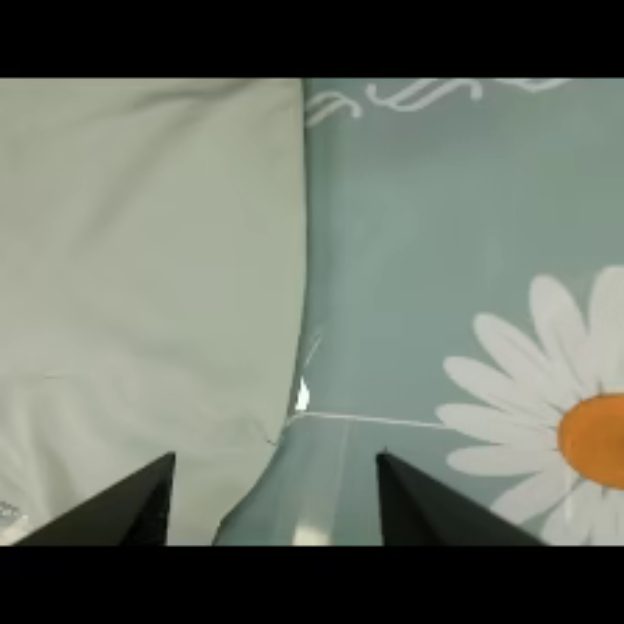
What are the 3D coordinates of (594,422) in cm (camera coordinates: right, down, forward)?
(10.3, 2.4, 20.5)

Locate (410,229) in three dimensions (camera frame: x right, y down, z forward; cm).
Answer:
(4.4, -3.7, 20.1)

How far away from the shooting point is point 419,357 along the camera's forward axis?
225 millimetres

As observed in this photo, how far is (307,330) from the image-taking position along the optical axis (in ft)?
0.794

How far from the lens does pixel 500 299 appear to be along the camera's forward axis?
0.655ft

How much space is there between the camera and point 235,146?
0.215m

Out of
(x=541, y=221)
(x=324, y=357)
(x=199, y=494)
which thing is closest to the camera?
(x=541, y=221)

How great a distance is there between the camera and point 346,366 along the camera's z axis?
242mm

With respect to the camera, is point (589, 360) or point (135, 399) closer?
point (589, 360)

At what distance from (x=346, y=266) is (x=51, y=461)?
0.729 ft

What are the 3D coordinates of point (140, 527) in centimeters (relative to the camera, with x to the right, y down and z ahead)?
(-3.2, 4.4, 15.8)

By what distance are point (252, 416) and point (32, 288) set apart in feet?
0.409

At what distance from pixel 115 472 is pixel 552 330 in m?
0.246

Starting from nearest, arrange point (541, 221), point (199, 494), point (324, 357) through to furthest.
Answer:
point (541, 221)
point (324, 357)
point (199, 494)

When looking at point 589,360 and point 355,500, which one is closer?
point 589,360

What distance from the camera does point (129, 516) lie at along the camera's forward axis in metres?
0.149

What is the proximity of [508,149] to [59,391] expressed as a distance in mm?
257

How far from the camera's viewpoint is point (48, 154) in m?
0.256

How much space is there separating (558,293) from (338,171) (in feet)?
0.251

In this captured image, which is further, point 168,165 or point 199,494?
point 199,494

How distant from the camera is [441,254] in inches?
7.92

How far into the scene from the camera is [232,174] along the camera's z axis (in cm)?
22.1

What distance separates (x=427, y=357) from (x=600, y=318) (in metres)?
0.056
